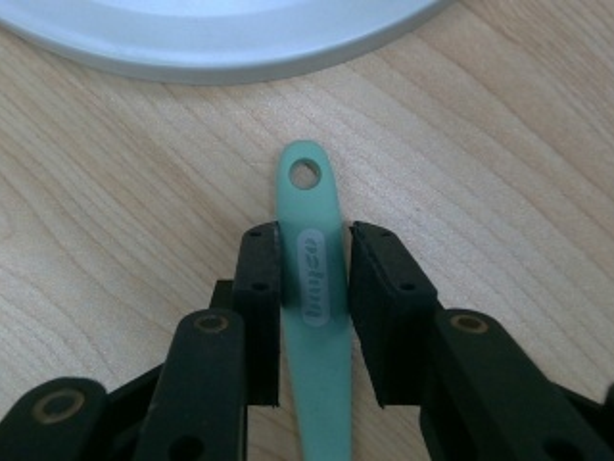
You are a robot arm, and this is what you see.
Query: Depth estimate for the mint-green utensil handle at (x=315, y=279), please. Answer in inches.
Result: Approximately 3.5 in
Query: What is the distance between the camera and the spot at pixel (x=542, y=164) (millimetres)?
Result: Approximately 116 mm
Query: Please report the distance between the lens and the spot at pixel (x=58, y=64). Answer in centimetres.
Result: Approximately 10.5 cm
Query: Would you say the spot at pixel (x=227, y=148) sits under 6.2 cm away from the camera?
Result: No
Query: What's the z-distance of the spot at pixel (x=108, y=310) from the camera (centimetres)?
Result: Approximately 11.0 cm
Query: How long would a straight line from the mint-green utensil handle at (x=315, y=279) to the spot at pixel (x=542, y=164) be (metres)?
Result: Approximately 0.072 m
